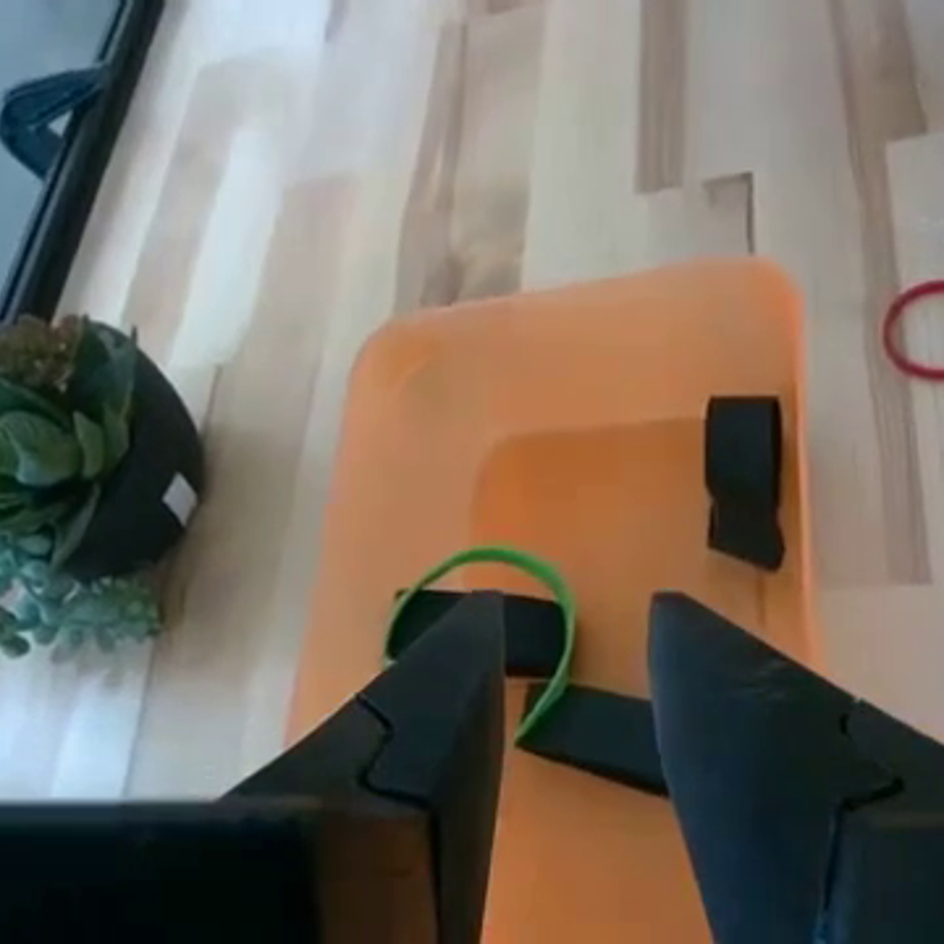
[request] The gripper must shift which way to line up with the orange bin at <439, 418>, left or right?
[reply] left
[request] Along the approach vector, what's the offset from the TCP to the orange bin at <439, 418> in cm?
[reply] 17.1 cm
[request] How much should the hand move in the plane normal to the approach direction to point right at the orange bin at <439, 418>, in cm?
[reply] 3.1 cm left, then 2.1 cm down
